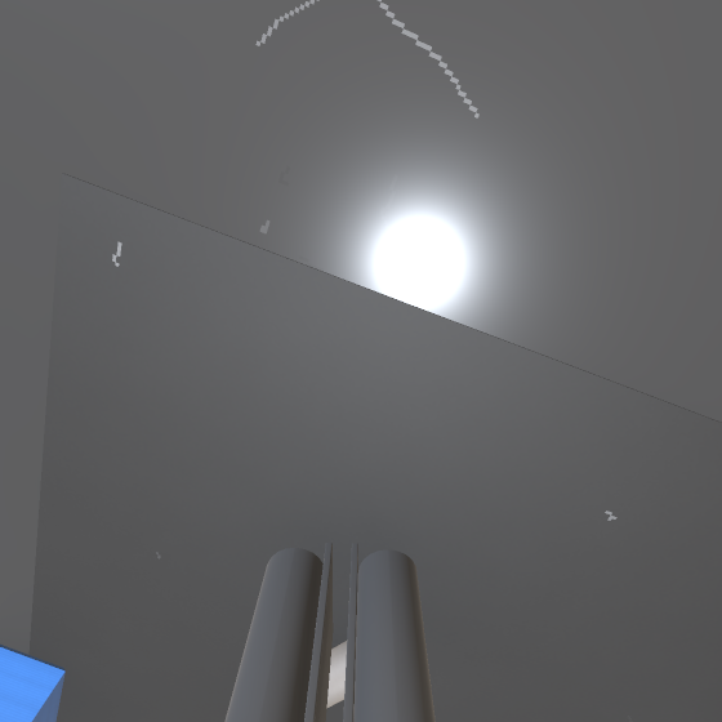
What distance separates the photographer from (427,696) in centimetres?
7.4

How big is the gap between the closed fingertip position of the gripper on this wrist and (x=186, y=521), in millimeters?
38

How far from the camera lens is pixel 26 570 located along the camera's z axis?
0.13m

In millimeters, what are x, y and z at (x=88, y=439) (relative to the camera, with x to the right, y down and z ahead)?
(-57, 16, 108)

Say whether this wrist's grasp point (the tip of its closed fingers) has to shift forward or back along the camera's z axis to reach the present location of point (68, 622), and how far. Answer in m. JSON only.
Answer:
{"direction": "forward", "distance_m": 0.031}

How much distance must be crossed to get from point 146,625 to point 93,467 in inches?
1.96

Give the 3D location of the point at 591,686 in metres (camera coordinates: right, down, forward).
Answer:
(0.053, 0.076, 0.120)

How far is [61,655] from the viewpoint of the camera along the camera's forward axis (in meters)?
0.14

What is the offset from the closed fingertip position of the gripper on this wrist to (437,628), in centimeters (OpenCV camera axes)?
(2.1, 1.5, 1.3)

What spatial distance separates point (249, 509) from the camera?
111 mm

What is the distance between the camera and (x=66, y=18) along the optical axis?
0.07 meters

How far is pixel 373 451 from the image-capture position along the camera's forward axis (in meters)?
0.10

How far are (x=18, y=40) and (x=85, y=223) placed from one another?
27mm

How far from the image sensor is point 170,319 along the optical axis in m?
0.09

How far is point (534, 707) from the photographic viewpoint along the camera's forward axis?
12.6 centimetres

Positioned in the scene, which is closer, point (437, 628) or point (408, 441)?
point (408, 441)

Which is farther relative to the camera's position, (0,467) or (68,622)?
(68,622)

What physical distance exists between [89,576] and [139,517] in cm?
2.7

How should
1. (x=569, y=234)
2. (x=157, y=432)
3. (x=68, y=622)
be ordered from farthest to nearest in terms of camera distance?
(x=68, y=622), (x=157, y=432), (x=569, y=234)

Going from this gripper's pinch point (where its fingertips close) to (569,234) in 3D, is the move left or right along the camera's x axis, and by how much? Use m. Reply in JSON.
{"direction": "right", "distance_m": 0.035}

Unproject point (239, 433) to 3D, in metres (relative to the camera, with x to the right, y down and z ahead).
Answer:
(-0.024, 0.014, 0.103)

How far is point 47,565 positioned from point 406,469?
0.311 ft

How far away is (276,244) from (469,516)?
0.211 feet

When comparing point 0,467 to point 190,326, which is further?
point 0,467

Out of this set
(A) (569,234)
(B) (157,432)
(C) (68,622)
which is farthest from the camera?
(C) (68,622)

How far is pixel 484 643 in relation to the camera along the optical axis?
11.9 cm

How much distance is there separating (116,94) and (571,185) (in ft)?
0.23
